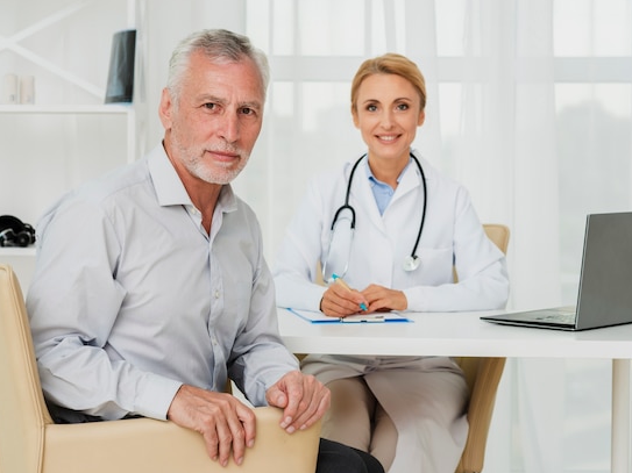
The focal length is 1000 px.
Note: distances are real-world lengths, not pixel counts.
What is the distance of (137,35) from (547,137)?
4.51ft

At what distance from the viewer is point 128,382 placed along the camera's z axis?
4.94 feet

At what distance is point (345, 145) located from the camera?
11.1 ft

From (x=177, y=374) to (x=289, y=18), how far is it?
6.31 feet

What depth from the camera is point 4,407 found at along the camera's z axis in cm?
147

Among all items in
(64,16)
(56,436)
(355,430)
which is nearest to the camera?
(56,436)

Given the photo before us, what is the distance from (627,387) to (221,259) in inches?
36.9

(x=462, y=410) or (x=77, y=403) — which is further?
(x=462, y=410)

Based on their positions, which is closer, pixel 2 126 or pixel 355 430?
pixel 355 430

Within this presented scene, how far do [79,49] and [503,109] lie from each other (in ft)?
4.58

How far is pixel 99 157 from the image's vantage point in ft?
10.7

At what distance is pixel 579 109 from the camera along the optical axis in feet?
11.2

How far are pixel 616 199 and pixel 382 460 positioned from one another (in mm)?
1665

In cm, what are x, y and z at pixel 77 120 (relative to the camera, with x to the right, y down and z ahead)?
(-78, -38, 326)

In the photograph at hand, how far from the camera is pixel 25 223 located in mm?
3130

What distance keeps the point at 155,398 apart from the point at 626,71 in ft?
7.95

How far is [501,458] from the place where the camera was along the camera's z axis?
339cm

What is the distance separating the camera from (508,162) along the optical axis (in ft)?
10.9

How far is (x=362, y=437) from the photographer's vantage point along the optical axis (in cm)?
216

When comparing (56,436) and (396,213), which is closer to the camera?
(56,436)

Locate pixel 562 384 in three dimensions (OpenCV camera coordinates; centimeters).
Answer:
(83, 50, 339)

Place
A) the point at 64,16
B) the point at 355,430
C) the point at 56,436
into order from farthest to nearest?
the point at 64,16 → the point at 355,430 → the point at 56,436

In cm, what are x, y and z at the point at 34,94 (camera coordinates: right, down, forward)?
(-84, -42, 299)
